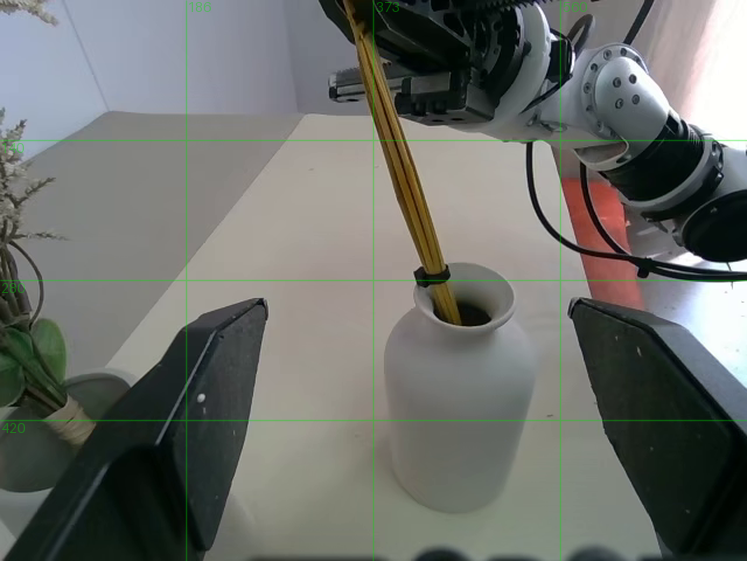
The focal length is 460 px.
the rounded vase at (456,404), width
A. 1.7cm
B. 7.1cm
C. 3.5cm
B
